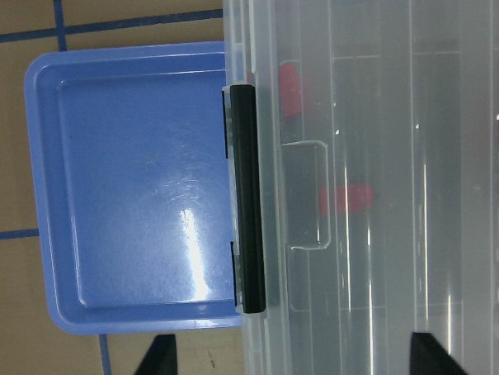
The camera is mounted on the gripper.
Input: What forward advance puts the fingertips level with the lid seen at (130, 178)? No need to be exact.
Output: Roughly 31 cm.
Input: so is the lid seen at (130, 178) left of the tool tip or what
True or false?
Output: True
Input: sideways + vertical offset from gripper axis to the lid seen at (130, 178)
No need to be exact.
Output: Left: 18 cm, up: 5 cm.
